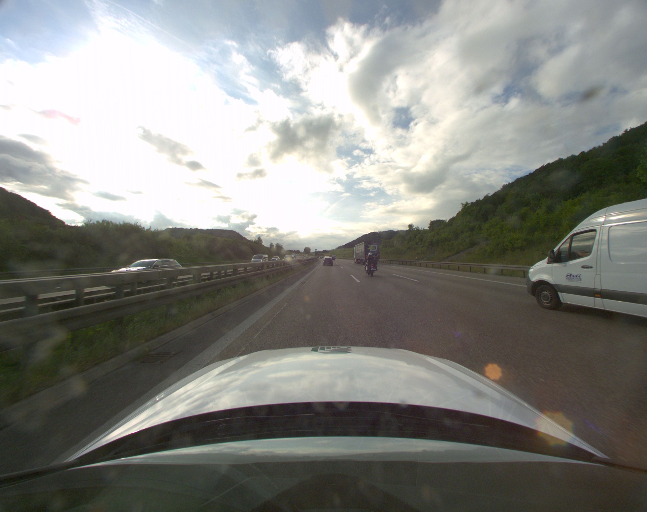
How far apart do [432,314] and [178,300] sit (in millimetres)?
6173

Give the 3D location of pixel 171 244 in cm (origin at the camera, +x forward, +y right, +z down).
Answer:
(3906, -2526, -162)

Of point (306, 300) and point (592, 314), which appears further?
point (306, 300)

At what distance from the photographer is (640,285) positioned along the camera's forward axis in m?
4.63

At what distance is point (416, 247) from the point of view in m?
60.5

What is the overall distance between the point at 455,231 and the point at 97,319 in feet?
171

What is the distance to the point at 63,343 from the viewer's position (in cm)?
357

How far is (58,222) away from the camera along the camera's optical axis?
81.2 ft

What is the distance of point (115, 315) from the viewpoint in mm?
4008

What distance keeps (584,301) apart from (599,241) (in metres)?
1.39

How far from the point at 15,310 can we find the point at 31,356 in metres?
1.19

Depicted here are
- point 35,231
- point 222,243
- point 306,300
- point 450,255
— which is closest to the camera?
point 306,300

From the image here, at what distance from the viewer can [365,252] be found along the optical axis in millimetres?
40170

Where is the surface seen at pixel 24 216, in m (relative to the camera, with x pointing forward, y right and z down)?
(25.44, -31.91, -3.94)

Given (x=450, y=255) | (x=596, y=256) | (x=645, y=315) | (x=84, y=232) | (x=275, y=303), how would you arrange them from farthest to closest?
(x=450, y=255) → (x=84, y=232) → (x=275, y=303) → (x=596, y=256) → (x=645, y=315)

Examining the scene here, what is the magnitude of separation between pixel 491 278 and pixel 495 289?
560cm

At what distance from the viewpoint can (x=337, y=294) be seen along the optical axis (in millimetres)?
9789

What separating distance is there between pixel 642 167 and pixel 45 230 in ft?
173

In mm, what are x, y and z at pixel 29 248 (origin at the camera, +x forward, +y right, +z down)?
(18733, -23141, -472)

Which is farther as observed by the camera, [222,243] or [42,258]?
[222,243]

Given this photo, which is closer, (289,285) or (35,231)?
(289,285)

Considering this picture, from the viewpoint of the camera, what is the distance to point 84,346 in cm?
364

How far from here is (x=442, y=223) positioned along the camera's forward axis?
5727 centimetres
